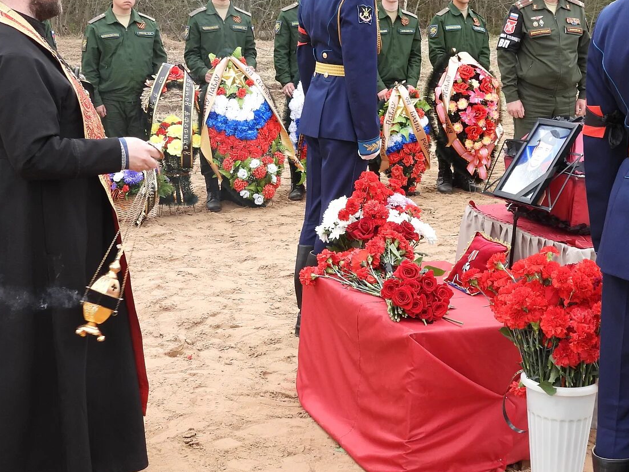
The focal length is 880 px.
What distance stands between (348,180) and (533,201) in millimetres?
1270

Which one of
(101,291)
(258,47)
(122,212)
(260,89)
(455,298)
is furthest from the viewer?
(258,47)

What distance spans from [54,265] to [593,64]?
6.12ft

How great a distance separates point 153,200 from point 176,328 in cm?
253

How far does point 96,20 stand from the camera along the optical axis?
25.7 feet

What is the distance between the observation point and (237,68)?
7809 millimetres

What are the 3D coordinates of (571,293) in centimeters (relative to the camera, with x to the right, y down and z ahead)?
(86, 19, 292)

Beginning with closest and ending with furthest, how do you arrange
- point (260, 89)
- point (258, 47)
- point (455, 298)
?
1. point (455, 298)
2. point (260, 89)
3. point (258, 47)

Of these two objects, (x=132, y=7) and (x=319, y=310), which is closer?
(x=319, y=310)

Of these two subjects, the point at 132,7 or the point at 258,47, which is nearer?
the point at 132,7

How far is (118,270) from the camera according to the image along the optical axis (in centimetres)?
311

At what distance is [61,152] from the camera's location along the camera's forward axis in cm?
284

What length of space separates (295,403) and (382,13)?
16.8 feet

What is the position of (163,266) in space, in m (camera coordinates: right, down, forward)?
(-1.09, 0.21, 6.47)

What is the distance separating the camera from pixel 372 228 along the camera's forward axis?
12.9ft

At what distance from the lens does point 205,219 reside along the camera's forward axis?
7900 millimetres

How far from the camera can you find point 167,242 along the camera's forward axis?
7.14 m

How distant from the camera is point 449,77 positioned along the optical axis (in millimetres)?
7914

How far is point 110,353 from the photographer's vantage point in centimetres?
327

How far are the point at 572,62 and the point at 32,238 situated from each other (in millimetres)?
5200

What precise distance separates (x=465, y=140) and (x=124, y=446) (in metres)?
5.50

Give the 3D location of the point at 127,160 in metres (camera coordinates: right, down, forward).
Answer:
(-0.62, -0.25, 2.94)

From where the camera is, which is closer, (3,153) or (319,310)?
(3,153)
